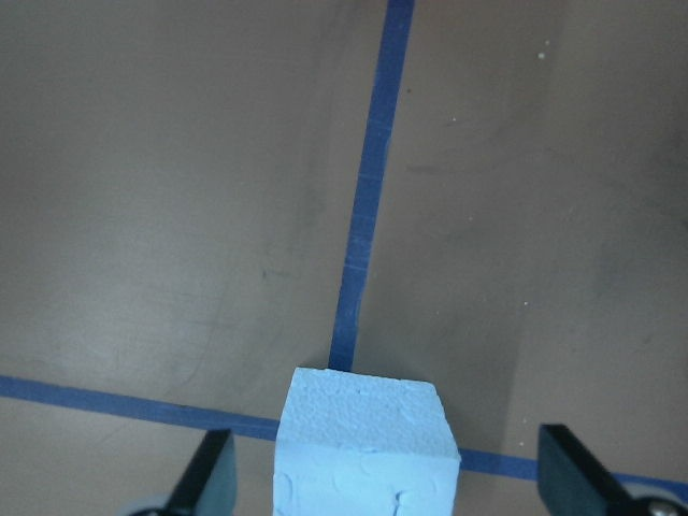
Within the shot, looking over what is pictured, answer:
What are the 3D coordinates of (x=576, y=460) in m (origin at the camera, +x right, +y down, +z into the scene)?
(0.056, 0.050, 0.122)

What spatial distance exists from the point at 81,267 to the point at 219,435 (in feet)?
0.354

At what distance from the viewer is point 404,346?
207mm

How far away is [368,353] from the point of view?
0.681 ft

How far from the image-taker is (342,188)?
0.196m

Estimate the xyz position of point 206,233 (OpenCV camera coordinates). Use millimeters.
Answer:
(-56, -10, 201)

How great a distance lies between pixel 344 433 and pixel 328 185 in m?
0.092

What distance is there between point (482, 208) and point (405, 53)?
6.5cm

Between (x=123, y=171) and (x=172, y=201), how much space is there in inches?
0.88

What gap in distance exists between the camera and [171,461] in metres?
0.219

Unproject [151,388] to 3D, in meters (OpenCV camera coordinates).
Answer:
(-0.083, 0.056, 0.213)

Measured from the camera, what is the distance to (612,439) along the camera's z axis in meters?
0.212

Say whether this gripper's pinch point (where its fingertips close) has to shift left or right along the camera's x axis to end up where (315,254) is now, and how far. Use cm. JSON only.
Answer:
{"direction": "left", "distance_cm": 2.4}

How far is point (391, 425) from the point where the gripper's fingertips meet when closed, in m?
0.008

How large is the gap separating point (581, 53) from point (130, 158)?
17.6 cm

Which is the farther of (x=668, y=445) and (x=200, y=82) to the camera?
(x=668, y=445)

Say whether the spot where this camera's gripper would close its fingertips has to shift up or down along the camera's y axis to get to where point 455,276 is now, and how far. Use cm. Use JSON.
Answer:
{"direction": "up", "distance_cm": 5.0}

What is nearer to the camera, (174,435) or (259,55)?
(259,55)

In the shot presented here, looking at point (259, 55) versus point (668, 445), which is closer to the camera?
point (259, 55)

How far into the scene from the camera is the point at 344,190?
7.72 inches

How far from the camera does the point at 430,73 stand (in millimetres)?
188

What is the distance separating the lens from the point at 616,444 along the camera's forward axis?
0.212 metres

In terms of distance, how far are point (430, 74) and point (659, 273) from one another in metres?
0.120

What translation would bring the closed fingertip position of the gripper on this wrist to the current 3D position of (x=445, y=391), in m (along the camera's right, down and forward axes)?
(0.030, -0.001, 0.050)

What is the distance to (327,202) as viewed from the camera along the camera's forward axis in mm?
197
